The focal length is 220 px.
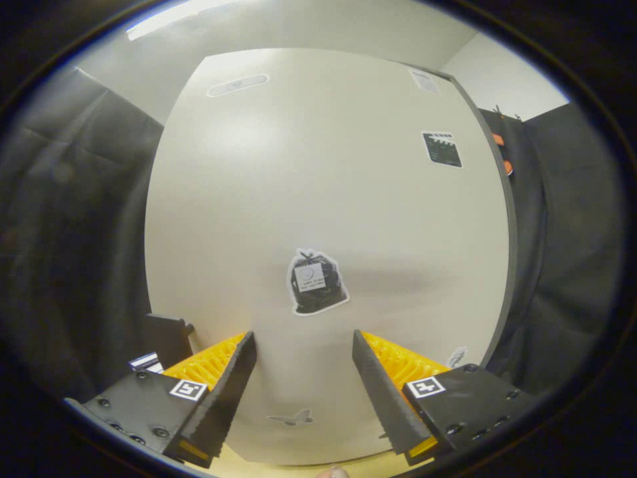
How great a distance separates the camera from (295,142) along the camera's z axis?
15.8 centimetres

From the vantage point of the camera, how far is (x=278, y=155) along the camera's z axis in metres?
0.158

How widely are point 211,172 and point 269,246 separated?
0.090 metres

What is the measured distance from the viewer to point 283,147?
158 millimetres

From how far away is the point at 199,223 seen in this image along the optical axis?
15.3cm

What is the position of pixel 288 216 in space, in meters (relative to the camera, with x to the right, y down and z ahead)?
(-0.021, -0.019, 0.151)

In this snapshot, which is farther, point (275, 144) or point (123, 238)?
point (123, 238)

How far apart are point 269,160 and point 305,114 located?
6.2cm

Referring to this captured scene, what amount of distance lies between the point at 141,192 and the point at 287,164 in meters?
0.825

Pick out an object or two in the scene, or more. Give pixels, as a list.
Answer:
- shoe cabinet door (331,219)

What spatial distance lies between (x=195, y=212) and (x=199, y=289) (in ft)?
0.232

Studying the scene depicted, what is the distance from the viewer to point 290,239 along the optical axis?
0.489 ft

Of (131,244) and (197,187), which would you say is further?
(131,244)

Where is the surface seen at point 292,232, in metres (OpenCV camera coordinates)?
(-0.018, -0.006, 0.150)

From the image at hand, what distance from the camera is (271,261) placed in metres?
0.148

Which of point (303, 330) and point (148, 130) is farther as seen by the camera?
point (148, 130)

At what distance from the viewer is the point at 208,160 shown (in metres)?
0.160

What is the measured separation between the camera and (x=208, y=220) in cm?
15.3
